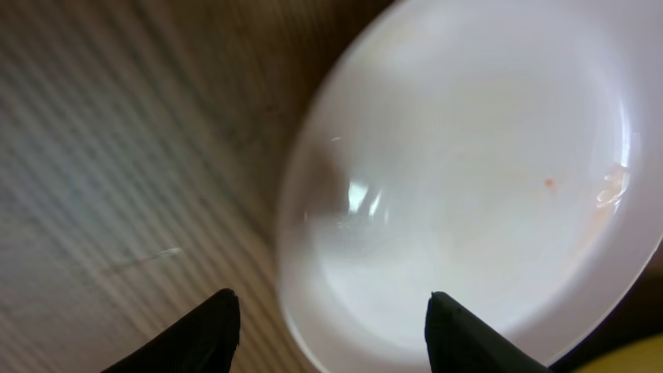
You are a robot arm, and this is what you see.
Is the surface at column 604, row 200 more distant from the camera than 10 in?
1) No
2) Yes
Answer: 1
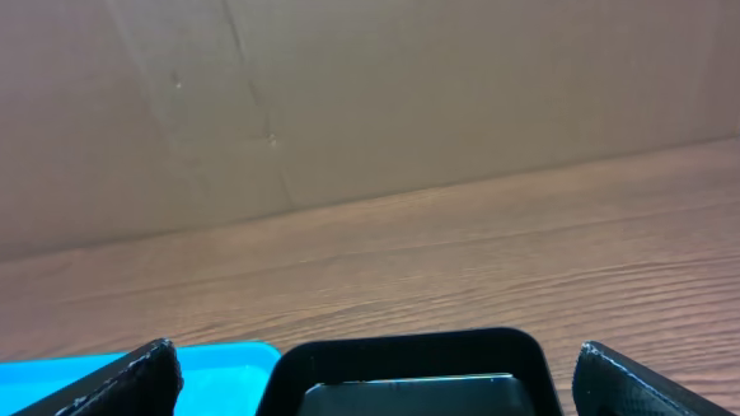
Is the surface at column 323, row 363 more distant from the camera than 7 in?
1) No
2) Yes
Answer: 2
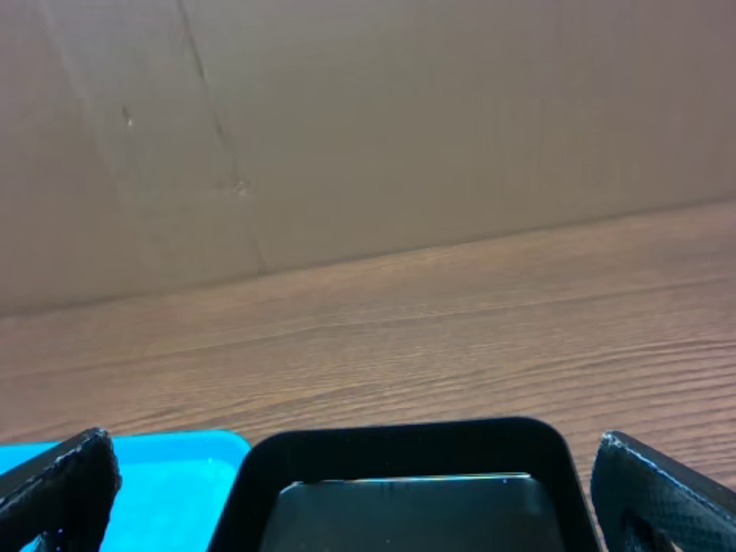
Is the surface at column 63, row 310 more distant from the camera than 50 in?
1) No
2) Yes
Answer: 1
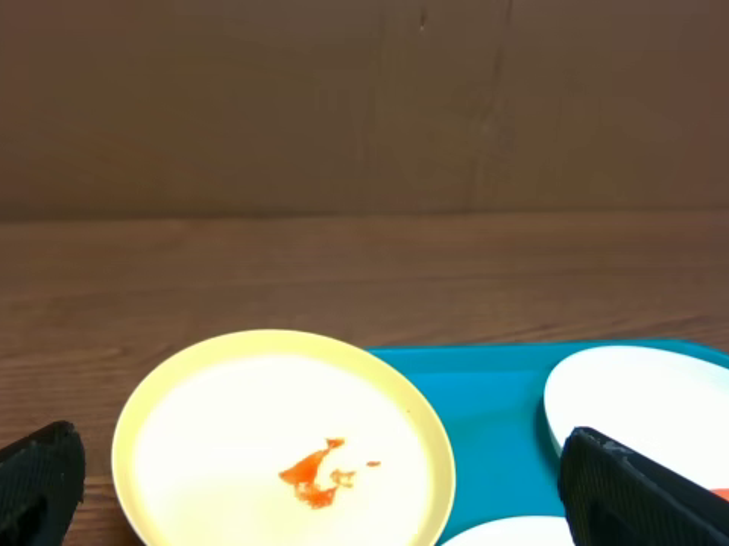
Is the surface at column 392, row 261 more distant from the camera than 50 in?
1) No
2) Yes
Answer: 1
